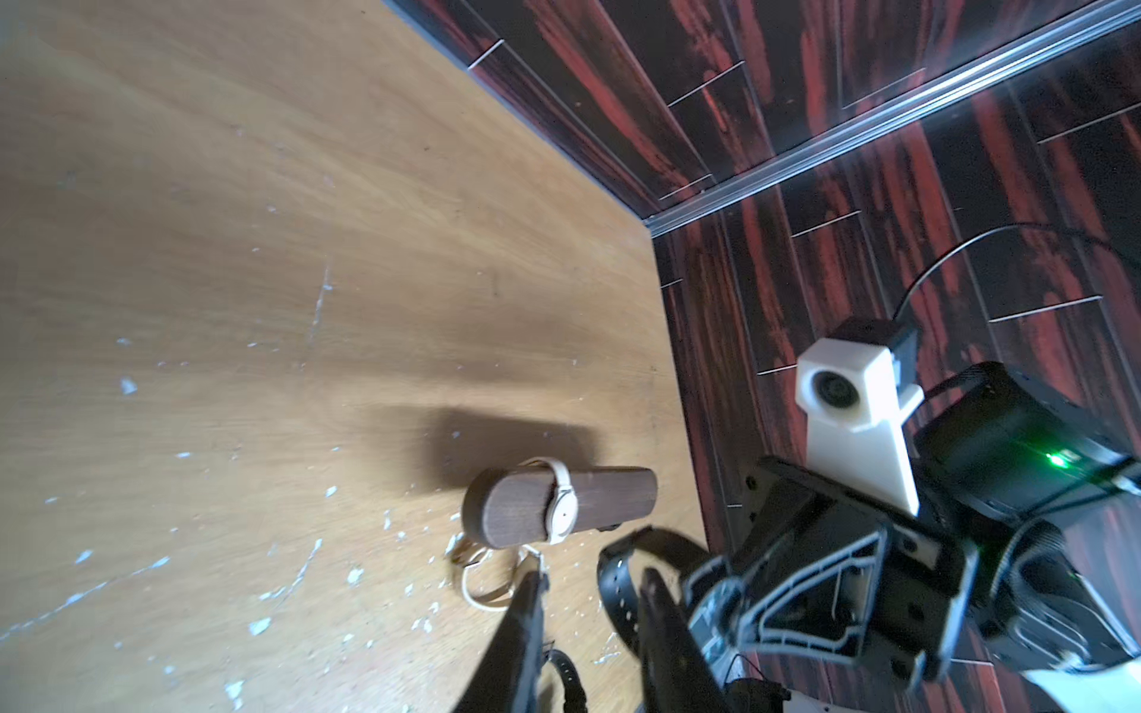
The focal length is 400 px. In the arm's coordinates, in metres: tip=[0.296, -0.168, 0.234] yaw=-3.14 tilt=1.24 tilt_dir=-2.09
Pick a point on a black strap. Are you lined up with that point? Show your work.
Black strap: pixel (572, 684)
Where the gripper would land, going straight down: (584, 587)
Offset right in the picture ≈ 0.274 m (as if seen from straight overhead; perspective puts the point's pixel left of the landing spot)
Offset up in the picture ≈ -0.071 m
Picture right, in the arm's axes = (cos(yaw), sin(yaw)) = (cos(-3.14), sin(-3.14)) = (-1.000, -0.002)
Picture up, in the arm's axes = (-sin(yaw), cos(yaw)) = (0.002, -1.000)
Move = offset right · picture right + offset up · picture up = 0.274 · (-1.000, -0.002) + (-0.071) · (0.002, -1.000) = (-0.274, 0.070) m
New position = tip + move = (0.296, -0.168) + (-0.274, 0.070) = (0.022, -0.098) m
Length of the move = √((-0.274)² + 0.070²) = 0.283 m
Lined up (within 0.02 m)? 0.283 ≥ 0.02, so no
